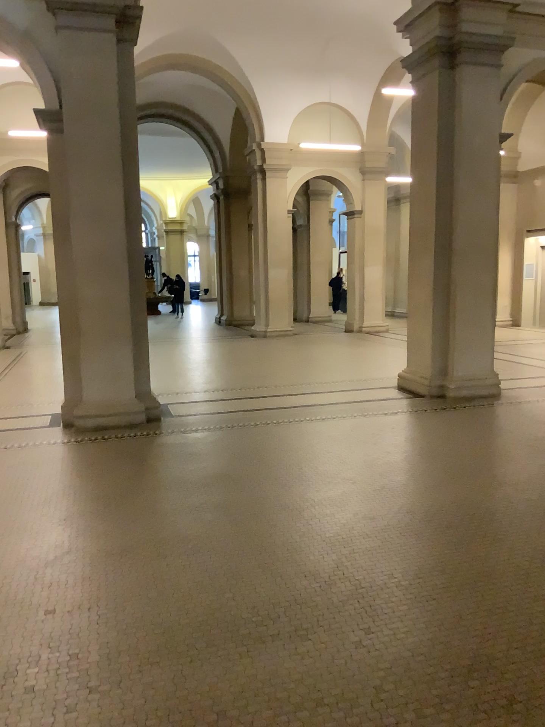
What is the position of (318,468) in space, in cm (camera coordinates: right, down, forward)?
(37, 89, 473)

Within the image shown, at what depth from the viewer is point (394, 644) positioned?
249cm

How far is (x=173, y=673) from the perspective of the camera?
2344 millimetres

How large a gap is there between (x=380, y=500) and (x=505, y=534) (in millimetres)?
846

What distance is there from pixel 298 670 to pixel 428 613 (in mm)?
709

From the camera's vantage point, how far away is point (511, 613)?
2697 millimetres

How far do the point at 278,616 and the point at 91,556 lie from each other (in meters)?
1.20

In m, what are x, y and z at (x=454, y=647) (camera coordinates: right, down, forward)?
(0.75, 1.20, 2.47)

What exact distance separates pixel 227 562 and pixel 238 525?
481mm

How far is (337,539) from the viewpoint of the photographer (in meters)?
3.48

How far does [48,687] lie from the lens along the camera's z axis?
2.27 m

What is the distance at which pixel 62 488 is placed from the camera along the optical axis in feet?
14.4

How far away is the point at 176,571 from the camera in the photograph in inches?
124

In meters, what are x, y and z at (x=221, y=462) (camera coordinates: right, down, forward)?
(-0.41, 0.87, 4.91)

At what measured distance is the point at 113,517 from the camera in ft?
12.7

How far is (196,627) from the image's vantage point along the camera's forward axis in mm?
2641
